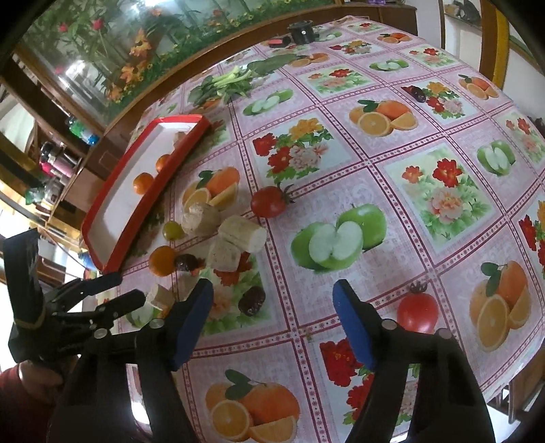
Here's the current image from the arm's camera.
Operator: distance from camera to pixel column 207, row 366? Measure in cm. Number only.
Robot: 15.8
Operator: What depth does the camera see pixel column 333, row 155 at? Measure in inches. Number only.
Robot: 8.1
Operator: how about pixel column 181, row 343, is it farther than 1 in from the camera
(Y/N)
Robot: Y
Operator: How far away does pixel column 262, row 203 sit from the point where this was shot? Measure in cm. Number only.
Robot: 18.4
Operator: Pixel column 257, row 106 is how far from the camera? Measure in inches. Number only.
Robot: 11.5
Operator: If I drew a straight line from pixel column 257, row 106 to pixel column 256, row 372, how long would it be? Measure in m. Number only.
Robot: 0.345
